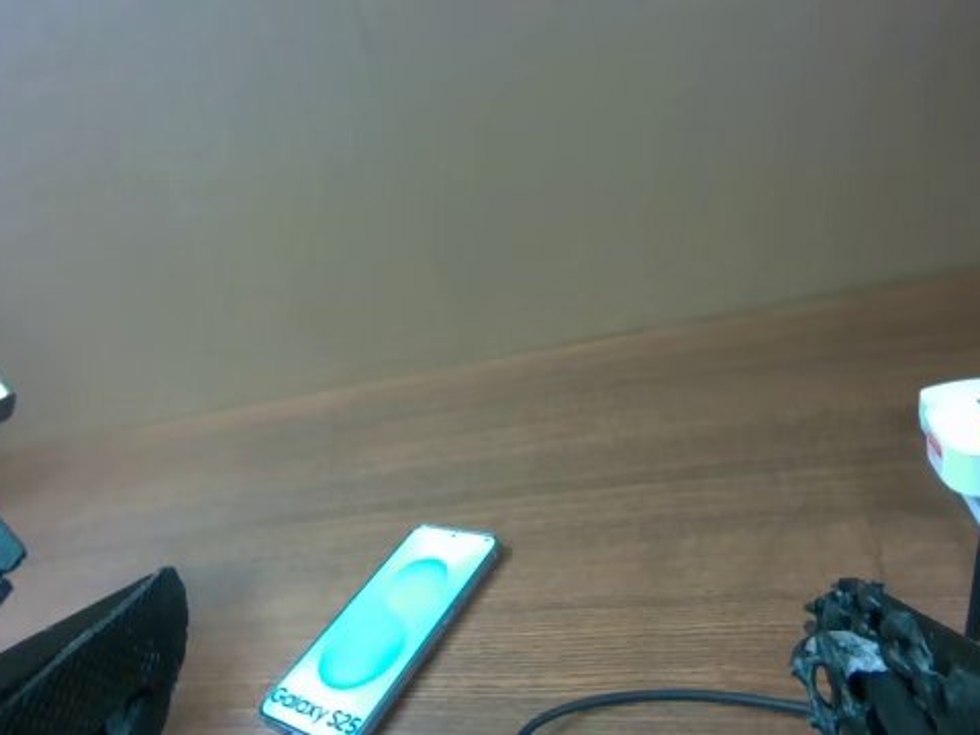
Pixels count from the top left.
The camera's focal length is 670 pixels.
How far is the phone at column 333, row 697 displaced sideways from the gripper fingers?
Left 0.086 m
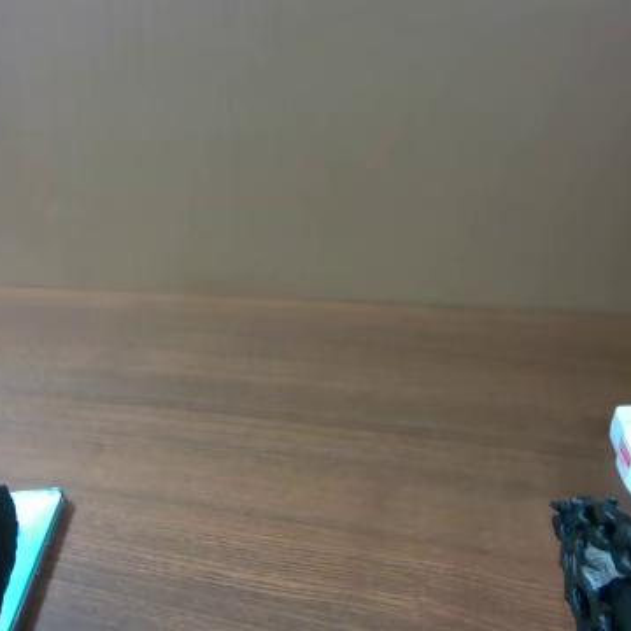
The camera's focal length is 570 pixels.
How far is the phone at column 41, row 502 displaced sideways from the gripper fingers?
Left 0.158 m
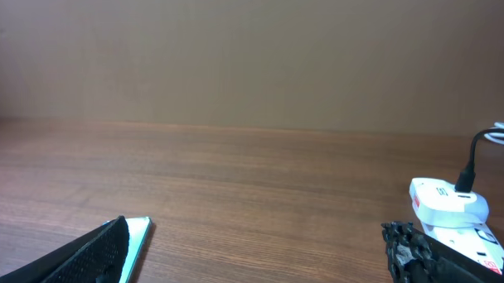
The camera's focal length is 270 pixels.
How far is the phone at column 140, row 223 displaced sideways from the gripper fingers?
Left 0.158 m
